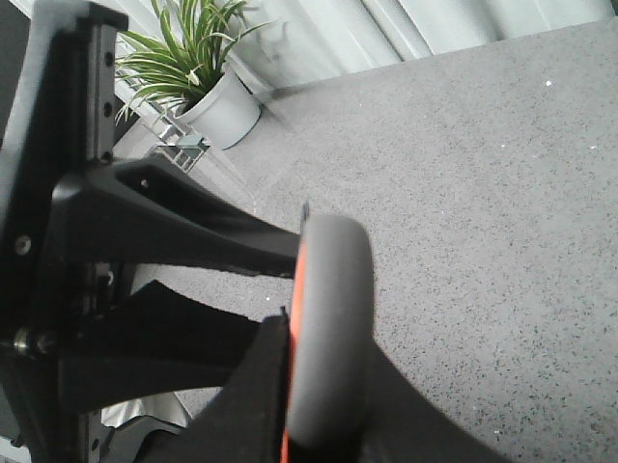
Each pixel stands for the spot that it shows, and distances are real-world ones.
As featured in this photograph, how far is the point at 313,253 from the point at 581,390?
31.5 cm

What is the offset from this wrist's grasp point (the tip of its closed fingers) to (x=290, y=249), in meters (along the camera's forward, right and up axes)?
(0.039, -0.008, 0.023)

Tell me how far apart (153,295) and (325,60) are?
882 millimetres

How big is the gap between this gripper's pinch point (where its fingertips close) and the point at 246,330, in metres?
0.06

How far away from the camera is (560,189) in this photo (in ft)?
1.41

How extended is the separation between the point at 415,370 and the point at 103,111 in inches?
13.23

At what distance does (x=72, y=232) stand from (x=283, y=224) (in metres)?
0.59

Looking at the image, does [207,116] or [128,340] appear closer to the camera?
[128,340]

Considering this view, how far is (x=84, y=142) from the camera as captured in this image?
14.9 centimetres

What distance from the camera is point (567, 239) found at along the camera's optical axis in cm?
39.3

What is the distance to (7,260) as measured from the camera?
0.14m

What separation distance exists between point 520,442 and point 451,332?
106 mm

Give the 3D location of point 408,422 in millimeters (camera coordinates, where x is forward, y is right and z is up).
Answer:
(69, 14, -29)

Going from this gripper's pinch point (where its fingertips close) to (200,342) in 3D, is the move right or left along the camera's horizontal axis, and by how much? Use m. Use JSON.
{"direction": "left", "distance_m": 0.040}

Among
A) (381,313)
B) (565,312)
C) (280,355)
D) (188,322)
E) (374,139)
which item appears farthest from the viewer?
(374,139)

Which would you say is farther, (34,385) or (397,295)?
(397,295)

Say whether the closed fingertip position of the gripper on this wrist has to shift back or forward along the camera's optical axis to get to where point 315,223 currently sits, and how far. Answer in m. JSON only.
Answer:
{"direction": "back", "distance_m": 0.036}

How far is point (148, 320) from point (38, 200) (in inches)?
2.09

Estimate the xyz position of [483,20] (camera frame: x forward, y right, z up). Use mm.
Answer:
(673, 241, 283)

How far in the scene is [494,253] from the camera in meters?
0.43

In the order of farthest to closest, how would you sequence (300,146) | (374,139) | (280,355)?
1. (300,146)
2. (374,139)
3. (280,355)

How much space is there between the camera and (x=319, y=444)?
6.7cm

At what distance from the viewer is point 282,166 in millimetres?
879

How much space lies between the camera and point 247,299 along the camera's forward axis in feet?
2.15

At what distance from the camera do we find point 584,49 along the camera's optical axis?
0.54 meters

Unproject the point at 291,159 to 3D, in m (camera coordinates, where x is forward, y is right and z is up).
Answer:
(0.875, -0.040, 0.115)

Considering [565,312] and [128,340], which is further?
[565,312]
